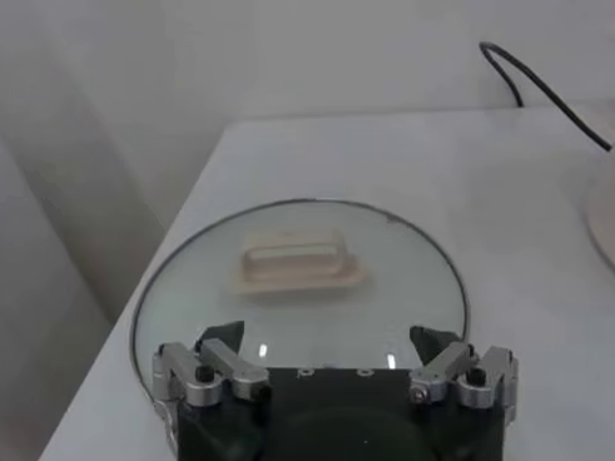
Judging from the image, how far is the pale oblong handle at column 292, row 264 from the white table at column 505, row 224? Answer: 9.1 inches
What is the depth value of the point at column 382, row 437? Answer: 4.8 inches
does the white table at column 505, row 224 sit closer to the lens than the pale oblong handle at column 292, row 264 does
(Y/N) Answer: N
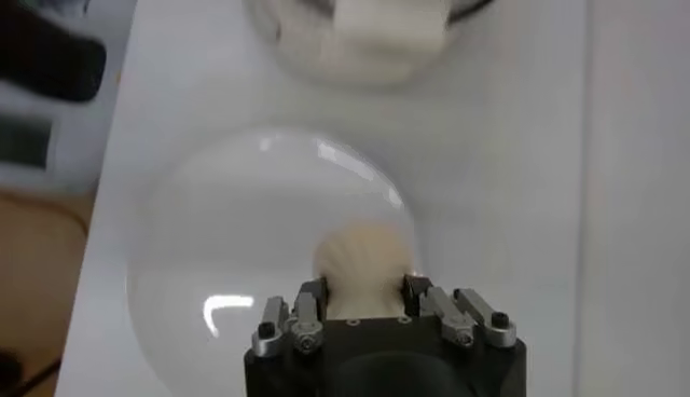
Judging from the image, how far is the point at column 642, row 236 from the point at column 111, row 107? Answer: 43.3 inches
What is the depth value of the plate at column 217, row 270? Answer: 15.4 inches
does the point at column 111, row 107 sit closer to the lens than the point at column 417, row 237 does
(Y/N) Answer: N
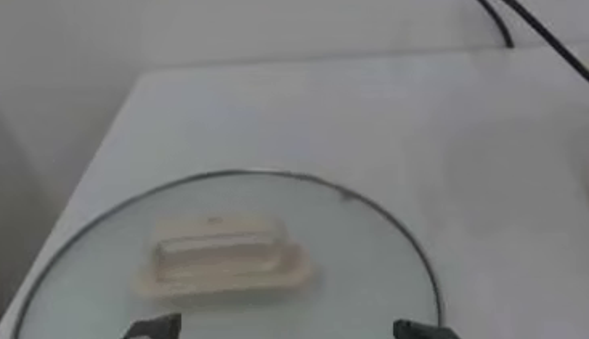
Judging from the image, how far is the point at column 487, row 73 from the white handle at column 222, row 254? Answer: 16.6 inches
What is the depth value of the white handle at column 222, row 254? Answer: 12.6 inches
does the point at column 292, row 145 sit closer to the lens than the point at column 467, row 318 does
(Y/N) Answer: N
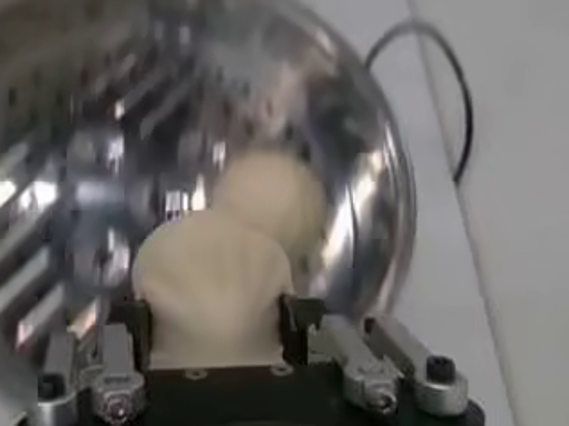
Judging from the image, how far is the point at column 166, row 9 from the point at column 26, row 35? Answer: 3.9 inches
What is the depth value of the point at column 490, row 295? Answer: 25.3 inches
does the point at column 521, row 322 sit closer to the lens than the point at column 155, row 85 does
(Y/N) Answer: N
